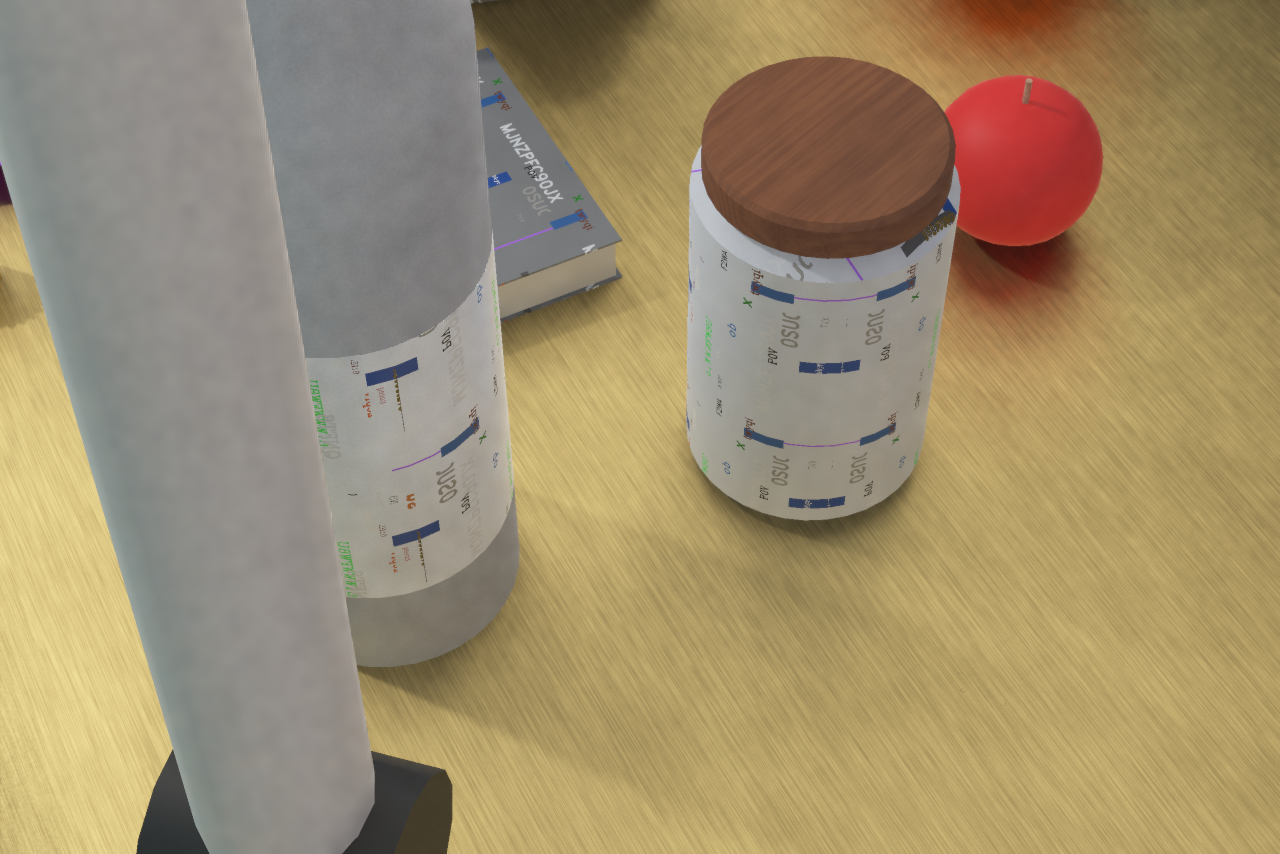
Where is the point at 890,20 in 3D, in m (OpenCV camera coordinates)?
(0.106, -0.172, 0.906)

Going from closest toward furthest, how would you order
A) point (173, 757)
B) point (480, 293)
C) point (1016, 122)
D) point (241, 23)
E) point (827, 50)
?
point (241, 23) → point (173, 757) → point (480, 293) → point (1016, 122) → point (827, 50)

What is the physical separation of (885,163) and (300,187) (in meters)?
0.194

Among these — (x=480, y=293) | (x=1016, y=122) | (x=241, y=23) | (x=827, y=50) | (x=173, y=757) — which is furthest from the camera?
(x=827, y=50)

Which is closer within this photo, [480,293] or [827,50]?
[480,293]

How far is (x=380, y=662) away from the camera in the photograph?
2.304ft

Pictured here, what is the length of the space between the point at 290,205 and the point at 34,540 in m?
0.251

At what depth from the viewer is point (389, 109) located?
0.527 meters

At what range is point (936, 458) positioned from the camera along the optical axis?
757 mm

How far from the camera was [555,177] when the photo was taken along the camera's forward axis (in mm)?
818

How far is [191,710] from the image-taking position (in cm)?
46.3

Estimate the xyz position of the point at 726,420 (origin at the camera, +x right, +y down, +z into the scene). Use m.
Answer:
(0.029, -0.002, 0.710)

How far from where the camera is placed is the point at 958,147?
0.788m

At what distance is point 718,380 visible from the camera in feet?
2.295

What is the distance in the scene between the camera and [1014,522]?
740mm

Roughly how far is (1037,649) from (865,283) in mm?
147

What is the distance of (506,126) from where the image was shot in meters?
0.836

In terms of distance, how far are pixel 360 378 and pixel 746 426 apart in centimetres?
16.0

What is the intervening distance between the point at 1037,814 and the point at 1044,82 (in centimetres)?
28.2

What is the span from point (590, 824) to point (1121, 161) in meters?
0.359

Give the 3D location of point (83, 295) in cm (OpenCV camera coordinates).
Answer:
(-9.5, -2.2, 36.6)

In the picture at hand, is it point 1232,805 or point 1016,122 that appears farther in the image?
point 1016,122

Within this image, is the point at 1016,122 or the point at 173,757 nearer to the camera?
the point at 173,757
